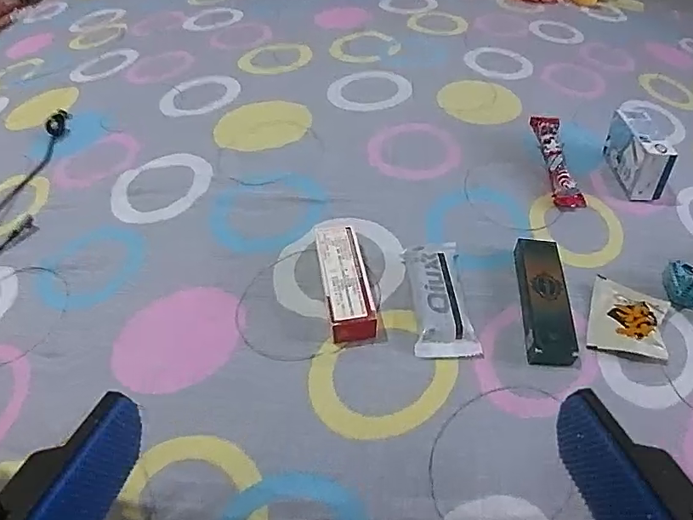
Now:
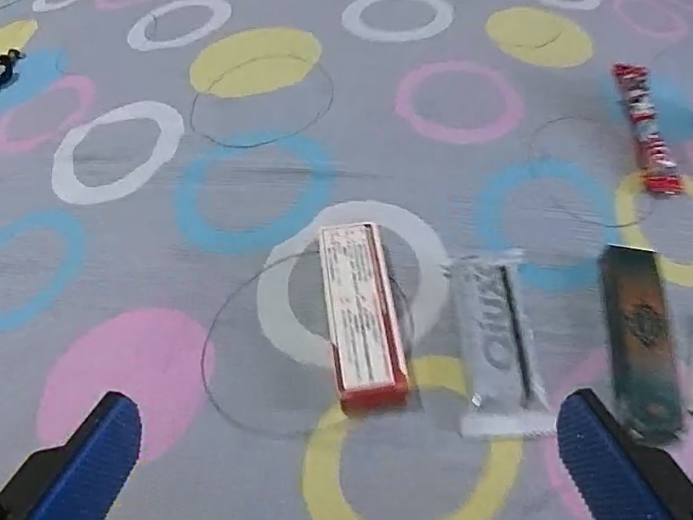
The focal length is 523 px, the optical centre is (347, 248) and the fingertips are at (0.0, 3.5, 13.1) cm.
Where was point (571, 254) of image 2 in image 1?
[494, 248]
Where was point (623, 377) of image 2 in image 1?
[529, 319]
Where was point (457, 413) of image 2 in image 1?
[411, 342]
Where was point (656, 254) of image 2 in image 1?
[557, 244]
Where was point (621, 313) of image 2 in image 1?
[527, 279]
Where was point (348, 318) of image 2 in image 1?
[336, 281]
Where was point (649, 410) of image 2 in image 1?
[548, 337]
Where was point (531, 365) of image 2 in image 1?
[462, 311]
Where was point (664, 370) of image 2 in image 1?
[561, 315]
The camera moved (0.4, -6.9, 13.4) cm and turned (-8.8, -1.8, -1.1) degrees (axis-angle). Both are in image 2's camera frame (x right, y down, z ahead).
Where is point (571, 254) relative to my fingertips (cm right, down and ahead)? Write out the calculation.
Same point in image 1: (494, 248)
Lens distortion: significant, but it mostly cancels in the depth
Corrected for the turn = (494, 248) rotated by (8.8, 1.8, 1.1) degrees = (514, 170)
Shift in y = 170 - 254 = -84 px
Pixels from centre = 170 - 248 = -78 px
Depth = (focal length * move down - pixels from centre * move ahead) / shift = (523 * (-6.9) - (-78) * 13.4) / (-84) = (-3608.7 - (-1045.2)) / (-84) = -2563.5 / (-84) = 30.5 cm
Right of the camera ≈ 14.0 cm
Down from the camera ≈ 0.4 cm
Offset = (right, down, depth) - fingertips = (14.0, 0.4, 30.5) - (0.0, 3.5, 13.1) = (14.0, -3.1, 17.4) cm
If I closed now, would that point be between the fingertips? no
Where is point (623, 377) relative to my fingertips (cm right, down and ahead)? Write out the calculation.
Same point in image 1: (529, 319)
Lens distortion: too large to triangulate
Depth ≈ 23.9 cm
Right of the camera ≈ 14.4 cm
Down from the camera ≈ 6.7 cm
Offset = (right, down, depth) - fingertips = (14.4, 6.7, 23.9) - (0.0, 3.5, 13.1) = (14.4, 3.2, 10.8) cm
If I closed now, would that point be between the fingertips? no
